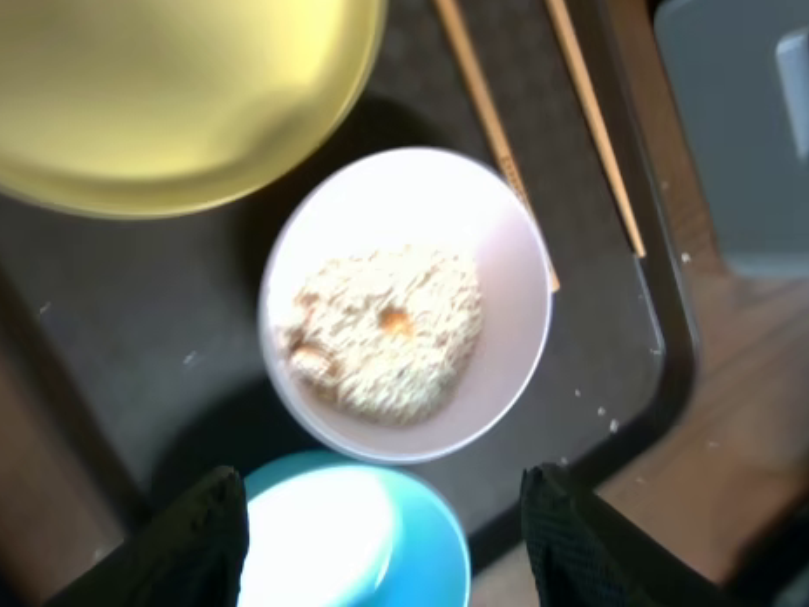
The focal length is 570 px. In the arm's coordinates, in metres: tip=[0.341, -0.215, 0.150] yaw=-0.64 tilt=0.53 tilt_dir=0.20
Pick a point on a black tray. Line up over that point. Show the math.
Black tray: pixel (117, 299)
Spot straight below the gripper: (263, 370)
Error right in the image ≈ -0.048 m
Error up in the image ≈ 0.021 m
Image right, in the arm's axes = (cos(yaw), sin(yaw)) = (cos(-0.64), sin(-0.64)) = (0.802, -0.597)
Image up, in the arm's axes = (-sin(yaw), cos(yaw)) = (0.597, 0.802)
Move = error right × image right + error up × image up = -0.048 × (0.802, -0.597) + 0.021 × (0.597, 0.802) = (-0.026, 0.045) m
New position = tip + move = (0.341, -0.215) + (-0.026, 0.045) = (0.315, -0.170) m
Length of the move = √((-0.026)² + 0.045²) = 0.052 m
Lined up before moving (within 0.02 m)? 0.052 ≥ 0.02, so no
